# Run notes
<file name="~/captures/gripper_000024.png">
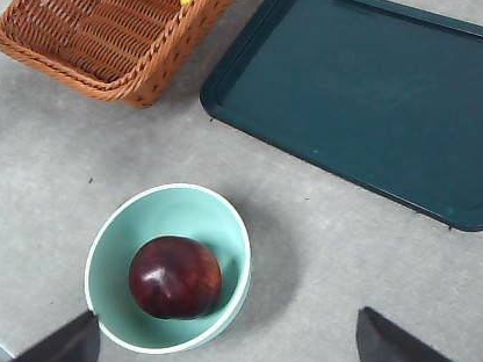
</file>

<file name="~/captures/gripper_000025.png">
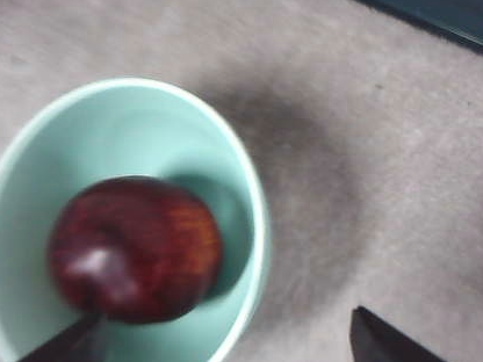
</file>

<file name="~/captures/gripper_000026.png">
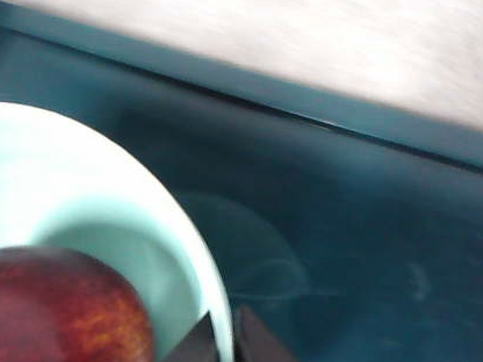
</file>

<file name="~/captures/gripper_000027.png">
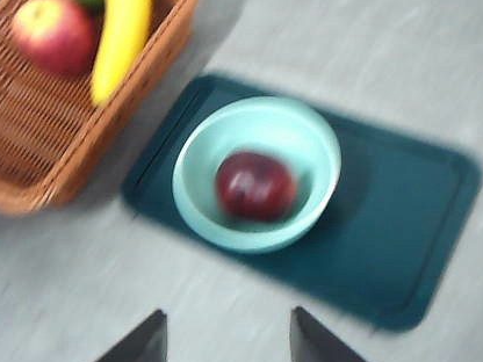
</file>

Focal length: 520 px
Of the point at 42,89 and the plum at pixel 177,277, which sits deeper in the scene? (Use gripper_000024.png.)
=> point at 42,89
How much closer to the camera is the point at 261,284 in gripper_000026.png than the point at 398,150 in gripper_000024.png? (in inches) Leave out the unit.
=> 9.2
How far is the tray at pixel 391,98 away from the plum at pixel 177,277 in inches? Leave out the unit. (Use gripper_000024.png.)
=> 8.8
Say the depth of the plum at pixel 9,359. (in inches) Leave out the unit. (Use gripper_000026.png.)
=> 4.4
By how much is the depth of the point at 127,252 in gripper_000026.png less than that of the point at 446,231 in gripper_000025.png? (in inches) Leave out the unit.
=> 1.6
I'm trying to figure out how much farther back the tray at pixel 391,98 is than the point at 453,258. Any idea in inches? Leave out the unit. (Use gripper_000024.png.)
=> 2.6
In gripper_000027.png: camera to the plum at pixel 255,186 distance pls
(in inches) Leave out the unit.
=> 14.9
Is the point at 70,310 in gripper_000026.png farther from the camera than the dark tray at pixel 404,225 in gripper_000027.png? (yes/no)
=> no
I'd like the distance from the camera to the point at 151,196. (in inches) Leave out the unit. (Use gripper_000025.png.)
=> 7.6
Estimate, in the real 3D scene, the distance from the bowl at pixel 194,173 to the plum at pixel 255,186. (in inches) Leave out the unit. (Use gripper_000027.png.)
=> 2.3
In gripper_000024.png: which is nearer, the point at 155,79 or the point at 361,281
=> point at 361,281
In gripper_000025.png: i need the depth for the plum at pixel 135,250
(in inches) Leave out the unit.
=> 7.1
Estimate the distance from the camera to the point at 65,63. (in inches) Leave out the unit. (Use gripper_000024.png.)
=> 20.9
